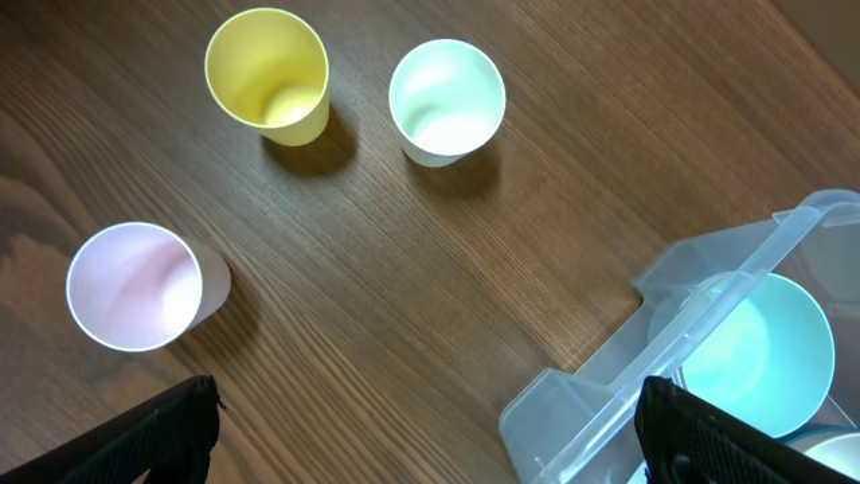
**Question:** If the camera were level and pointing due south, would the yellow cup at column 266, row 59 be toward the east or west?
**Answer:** east

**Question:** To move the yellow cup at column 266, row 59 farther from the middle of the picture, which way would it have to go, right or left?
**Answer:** left

